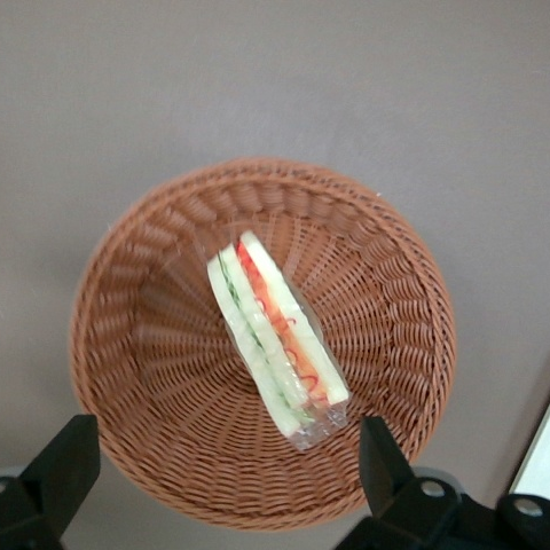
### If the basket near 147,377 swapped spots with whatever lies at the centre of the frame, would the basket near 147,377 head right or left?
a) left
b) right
b

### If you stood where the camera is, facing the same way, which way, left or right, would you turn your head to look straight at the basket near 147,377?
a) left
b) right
a

